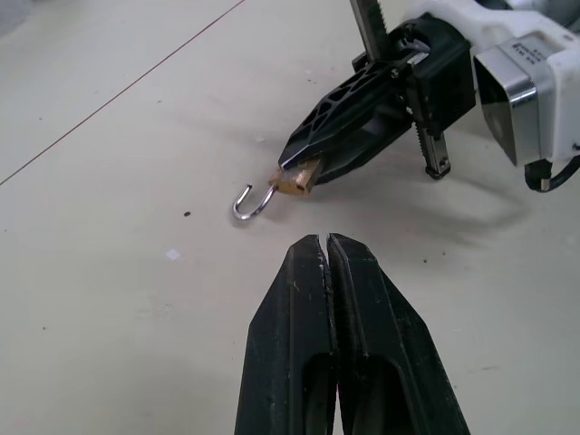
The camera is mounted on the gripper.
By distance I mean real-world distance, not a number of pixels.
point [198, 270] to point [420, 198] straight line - 13 cm.
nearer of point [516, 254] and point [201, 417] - Point [201, 417].
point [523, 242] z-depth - 19 cm.
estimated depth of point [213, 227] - 18 cm.
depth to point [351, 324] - 6 cm.
